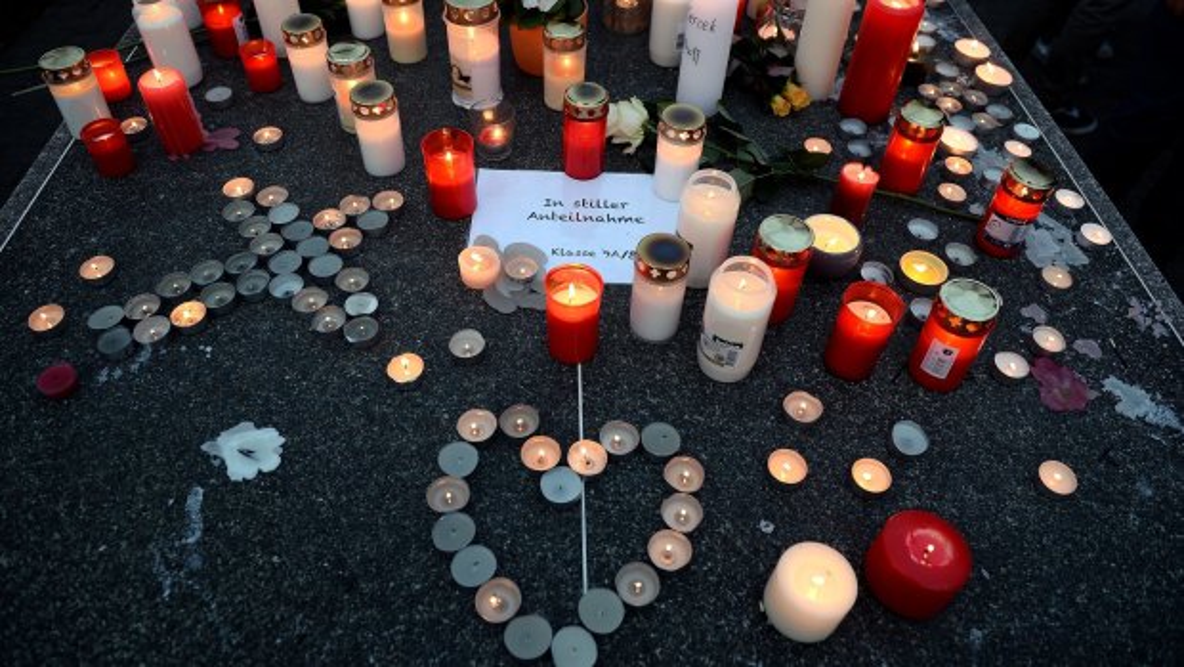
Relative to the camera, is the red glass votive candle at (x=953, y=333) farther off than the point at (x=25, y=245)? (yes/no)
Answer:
No.
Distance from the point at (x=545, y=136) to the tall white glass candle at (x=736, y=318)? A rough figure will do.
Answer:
46 centimeters.
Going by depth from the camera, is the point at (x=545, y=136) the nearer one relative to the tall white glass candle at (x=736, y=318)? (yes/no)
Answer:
No.
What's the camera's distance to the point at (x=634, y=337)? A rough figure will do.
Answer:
99 centimeters.
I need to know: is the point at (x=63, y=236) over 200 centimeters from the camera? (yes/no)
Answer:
No.
